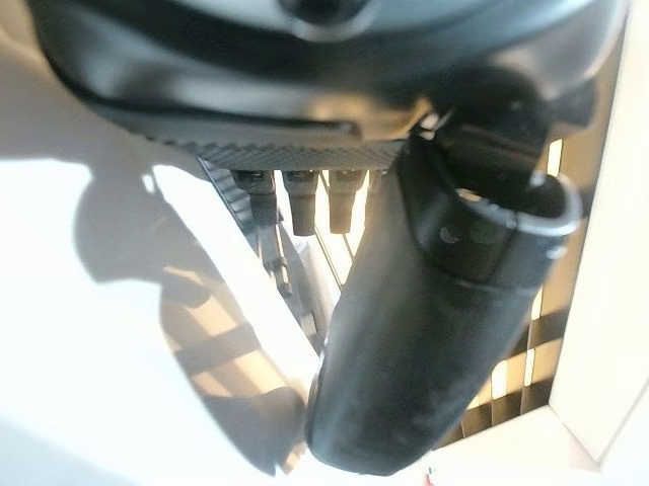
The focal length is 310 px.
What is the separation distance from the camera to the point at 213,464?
0.087 m

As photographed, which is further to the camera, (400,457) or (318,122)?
(400,457)

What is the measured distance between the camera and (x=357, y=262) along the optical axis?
0.211 ft

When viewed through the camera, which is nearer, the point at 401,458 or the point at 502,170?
the point at 502,170

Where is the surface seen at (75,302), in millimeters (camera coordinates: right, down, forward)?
(-61, 11, 73)

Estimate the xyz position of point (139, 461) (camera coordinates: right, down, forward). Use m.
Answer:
(-0.047, 0.049, 0.073)

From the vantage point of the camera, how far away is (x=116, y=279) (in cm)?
8.8

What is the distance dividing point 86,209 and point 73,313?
5.7cm

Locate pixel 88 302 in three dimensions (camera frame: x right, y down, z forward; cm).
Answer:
(-6.0, 1.1, 7.5)

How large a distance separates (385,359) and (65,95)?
11.4 centimetres

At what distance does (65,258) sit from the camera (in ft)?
0.299

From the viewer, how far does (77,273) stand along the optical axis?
0.088 m

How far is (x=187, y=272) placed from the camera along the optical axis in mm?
102

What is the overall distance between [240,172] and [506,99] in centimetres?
7.5

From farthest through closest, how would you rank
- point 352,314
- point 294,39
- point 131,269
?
point 131,269
point 352,314
point 294,39

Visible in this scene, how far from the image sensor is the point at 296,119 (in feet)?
0.184

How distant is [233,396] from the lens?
100 millimetres

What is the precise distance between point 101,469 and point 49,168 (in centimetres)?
9.0

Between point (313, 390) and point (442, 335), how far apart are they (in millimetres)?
48

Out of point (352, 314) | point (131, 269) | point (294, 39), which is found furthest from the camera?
point (131, 269)

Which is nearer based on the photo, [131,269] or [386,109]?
[386,109]

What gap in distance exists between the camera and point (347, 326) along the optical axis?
68mm

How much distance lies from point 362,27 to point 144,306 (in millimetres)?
85
